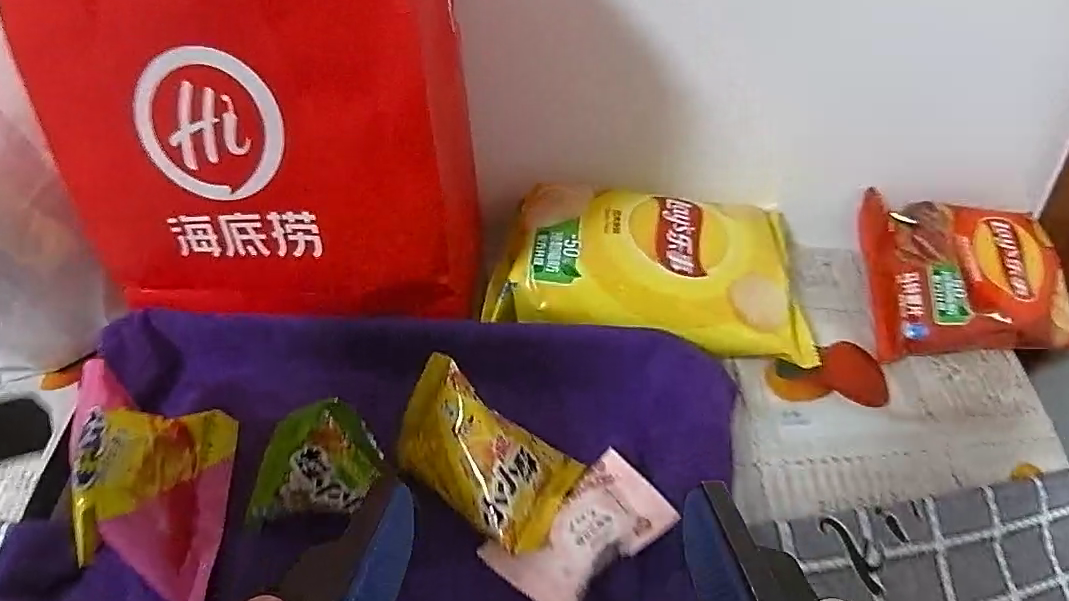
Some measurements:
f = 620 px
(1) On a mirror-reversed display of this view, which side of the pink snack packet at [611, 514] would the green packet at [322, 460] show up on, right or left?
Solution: right
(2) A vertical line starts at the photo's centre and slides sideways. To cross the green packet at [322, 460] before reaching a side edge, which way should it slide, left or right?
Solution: left
